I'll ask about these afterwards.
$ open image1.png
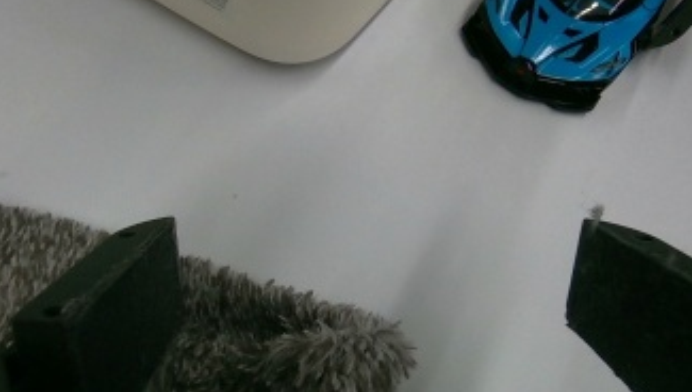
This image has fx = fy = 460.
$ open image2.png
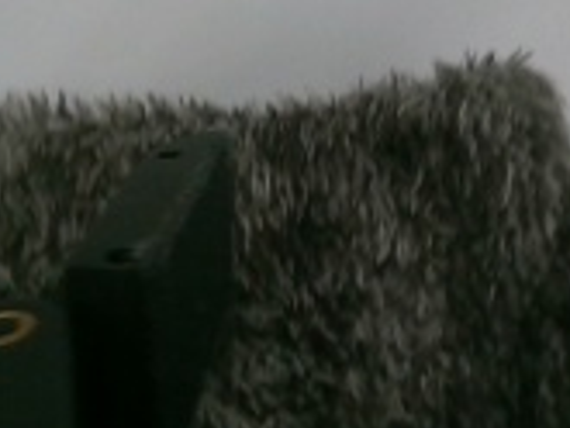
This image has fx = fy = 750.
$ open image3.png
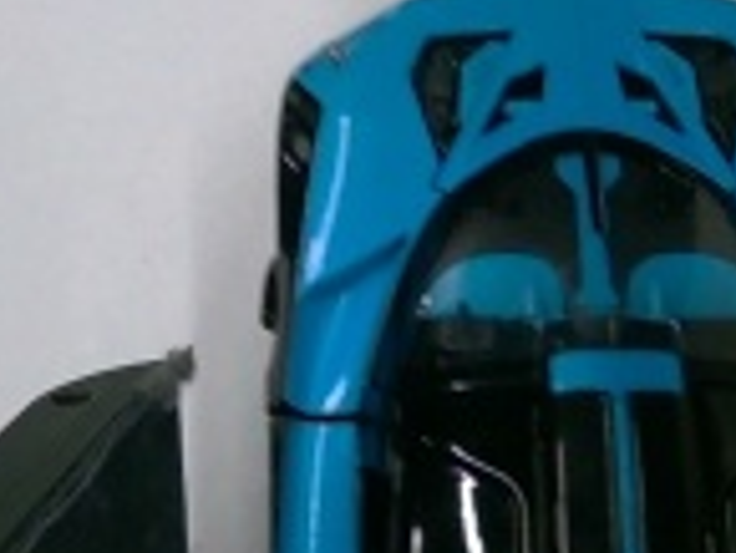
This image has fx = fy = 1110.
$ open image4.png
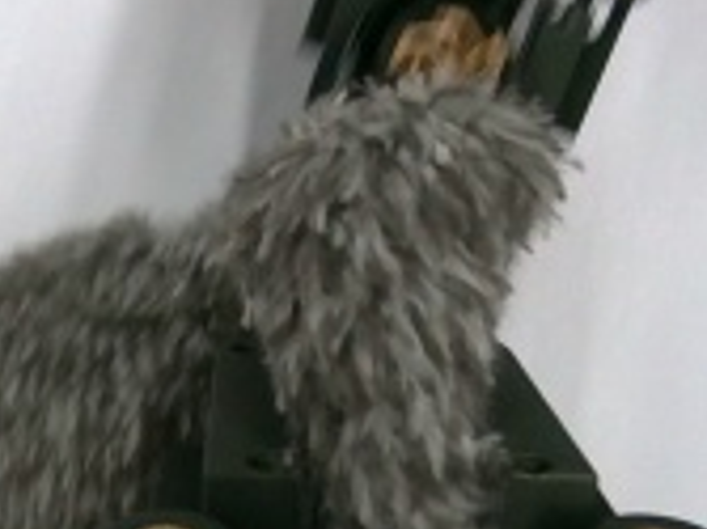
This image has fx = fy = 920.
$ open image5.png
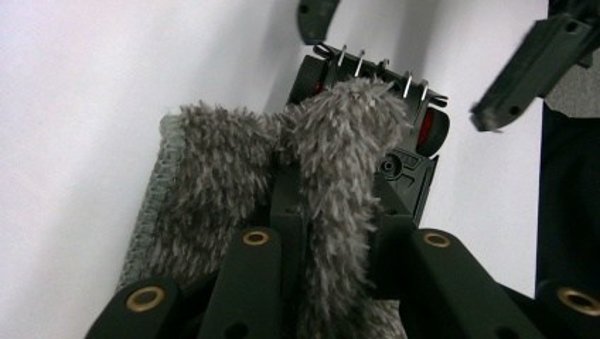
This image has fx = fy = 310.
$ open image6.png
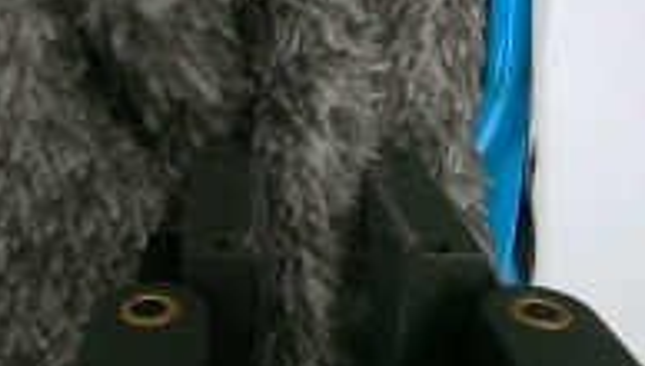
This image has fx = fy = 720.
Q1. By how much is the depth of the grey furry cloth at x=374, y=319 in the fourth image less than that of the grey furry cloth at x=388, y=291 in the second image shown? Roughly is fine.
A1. 32 mm

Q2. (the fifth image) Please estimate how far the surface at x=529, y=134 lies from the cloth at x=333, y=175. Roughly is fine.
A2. 169 mm

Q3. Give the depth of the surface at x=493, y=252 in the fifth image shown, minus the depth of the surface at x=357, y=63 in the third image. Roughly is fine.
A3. 36 mm

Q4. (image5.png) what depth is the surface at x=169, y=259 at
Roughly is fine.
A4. 81 mm

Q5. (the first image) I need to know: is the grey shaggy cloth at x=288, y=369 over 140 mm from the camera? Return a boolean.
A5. false

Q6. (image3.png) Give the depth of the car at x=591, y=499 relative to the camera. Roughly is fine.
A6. 80 mm

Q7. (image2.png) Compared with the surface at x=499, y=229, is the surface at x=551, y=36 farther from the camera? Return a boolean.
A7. true

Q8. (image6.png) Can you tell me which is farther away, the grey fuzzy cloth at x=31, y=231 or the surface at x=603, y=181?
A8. the surface at x=603, y=181

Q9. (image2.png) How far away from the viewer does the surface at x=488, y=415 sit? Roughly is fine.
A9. 114 mm

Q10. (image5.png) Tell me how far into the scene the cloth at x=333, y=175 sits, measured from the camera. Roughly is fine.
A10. 73 mm

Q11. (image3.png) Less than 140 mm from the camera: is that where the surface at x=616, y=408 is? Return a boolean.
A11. true

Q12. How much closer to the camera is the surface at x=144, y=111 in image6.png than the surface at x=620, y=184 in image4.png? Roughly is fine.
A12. 107 mm

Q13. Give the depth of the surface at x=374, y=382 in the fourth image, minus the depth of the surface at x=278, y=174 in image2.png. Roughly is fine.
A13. -38 mm

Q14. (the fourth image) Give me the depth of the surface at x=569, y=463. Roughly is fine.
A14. 81 mm

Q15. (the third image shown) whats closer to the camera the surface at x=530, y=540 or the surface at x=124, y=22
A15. the surface at x=530, y=540

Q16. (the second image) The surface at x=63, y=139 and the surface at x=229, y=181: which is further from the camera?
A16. the surface at x=63, y=139

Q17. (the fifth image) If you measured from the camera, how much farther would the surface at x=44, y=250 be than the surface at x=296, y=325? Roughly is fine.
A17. 56 mm

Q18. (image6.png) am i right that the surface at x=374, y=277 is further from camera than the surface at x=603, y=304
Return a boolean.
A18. false

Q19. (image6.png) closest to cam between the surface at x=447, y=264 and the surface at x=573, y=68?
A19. the surface at x=447, y=264

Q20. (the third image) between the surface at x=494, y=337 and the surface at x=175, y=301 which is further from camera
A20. the surface at x=175, y=301

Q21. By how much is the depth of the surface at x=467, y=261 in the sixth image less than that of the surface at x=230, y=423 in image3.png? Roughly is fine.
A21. 55 mm

